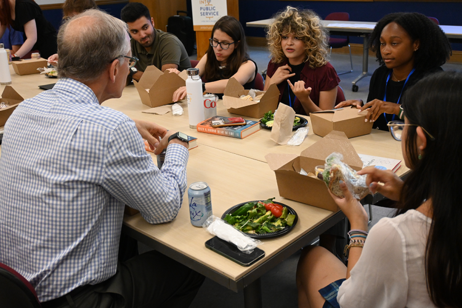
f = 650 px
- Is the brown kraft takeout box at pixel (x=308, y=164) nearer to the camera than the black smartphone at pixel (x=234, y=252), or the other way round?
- the black smartphone
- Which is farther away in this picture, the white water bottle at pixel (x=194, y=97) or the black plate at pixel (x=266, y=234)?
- the white water bottle
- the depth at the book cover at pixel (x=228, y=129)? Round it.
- 2.5 m
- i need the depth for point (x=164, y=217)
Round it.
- 1.8 m
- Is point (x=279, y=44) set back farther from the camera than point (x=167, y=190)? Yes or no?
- yes
